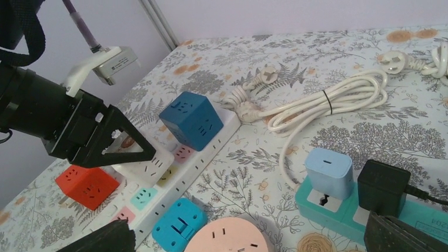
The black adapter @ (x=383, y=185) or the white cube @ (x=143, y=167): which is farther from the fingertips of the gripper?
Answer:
white cube
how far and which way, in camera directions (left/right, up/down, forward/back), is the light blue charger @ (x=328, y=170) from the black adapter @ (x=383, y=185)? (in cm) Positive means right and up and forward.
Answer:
[-3.3, +0.8, +3.4]
